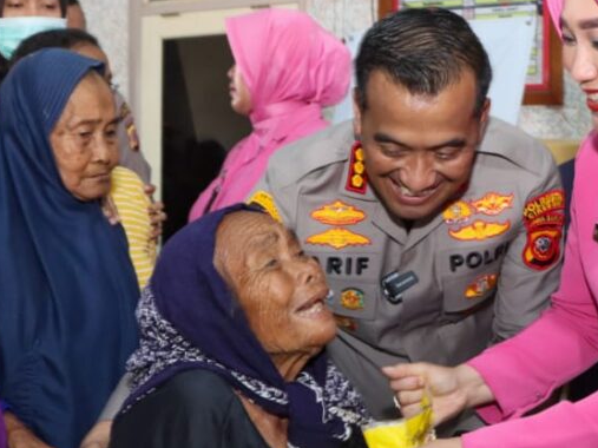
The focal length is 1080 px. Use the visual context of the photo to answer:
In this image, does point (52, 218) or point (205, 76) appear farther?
point (205, 76)

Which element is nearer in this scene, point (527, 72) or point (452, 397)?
point (452, 397)

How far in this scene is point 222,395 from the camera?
1.48 m

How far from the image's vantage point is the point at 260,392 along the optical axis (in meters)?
1.54

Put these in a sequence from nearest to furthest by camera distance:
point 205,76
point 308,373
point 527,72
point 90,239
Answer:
1. point 308,373
2. point 90,239
3. point 527,72
4. point 205,76

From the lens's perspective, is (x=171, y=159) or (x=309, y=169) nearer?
(x=309, y=169)

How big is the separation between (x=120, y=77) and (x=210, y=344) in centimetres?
339

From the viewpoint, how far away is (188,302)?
1.54 meters

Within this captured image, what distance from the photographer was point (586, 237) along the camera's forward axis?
5.67ft

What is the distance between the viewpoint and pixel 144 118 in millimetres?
4717

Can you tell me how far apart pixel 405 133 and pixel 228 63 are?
2798mm

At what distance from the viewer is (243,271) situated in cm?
157

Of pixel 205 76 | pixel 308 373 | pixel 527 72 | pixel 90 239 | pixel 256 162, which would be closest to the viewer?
pixel 308 373

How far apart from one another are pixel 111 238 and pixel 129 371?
48 centimetres

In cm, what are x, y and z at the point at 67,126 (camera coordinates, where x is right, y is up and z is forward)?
(-44, 18, 207)

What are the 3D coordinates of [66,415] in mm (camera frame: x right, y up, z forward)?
(-414, -342, 1914)

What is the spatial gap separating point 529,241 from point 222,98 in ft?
8.69

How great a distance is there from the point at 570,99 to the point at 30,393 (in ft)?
7.58

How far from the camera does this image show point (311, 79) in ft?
10.5

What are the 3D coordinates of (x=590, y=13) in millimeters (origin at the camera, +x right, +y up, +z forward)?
(395, 284, 1483)

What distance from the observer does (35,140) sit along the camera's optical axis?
2055 millimetres

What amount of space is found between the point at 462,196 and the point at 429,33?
36 cm

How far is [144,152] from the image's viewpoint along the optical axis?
4.77 m
